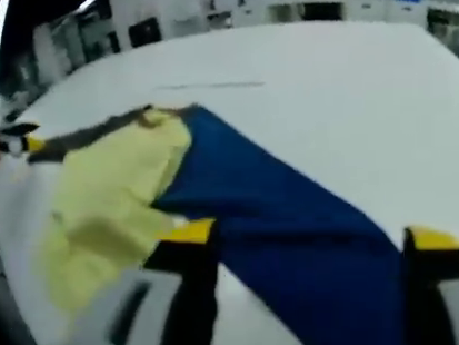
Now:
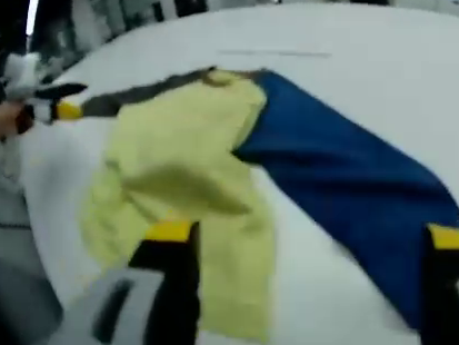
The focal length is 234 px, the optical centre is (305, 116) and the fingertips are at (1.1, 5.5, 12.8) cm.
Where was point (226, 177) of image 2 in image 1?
[146, 232]
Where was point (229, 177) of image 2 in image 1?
[149, 232]
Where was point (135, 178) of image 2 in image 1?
[73, 232]
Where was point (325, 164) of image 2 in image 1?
[247, 212]
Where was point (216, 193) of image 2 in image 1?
[139, 249]
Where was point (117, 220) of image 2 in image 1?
[68, 272]
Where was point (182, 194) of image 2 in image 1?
[113, 248]
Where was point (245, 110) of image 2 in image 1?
[168, 155]
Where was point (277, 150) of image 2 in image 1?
[198, 199]
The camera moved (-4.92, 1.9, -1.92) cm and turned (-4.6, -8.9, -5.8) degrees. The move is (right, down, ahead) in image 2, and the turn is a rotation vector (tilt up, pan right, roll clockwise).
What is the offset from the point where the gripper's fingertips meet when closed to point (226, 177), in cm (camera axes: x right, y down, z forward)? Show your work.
In image 1: (146, 232)
Lens distortion: too large to triangulate
Depth ≈ 18.3 cm
Right of the camera ≈ -6.6 cm
Down from the camera ≈ 5.1 cm
From the fingertips = (right, down, depth) − fingertips = (-6.6, 5.1, 18.3) − (1.1, 5.5, 12.8) = (-7.7, -0.4, 5.5) cm
Between the fingers? no
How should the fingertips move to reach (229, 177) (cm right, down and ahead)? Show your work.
In image 1: (149, 232)
Lens distortion: too large to triangulate
Depth ≈ 18.4 cm
Right of the camera ≈ -6.3 cm
Down from the camera ≈ 5.1 cm
From the fingertips = (right, down, depth) − fingertips = (-6.3, 5.1, 18.4) − (1.1, 5.5, 12.8) = (-7.4, -0.4, 5.6) cm
Between the fingers? no
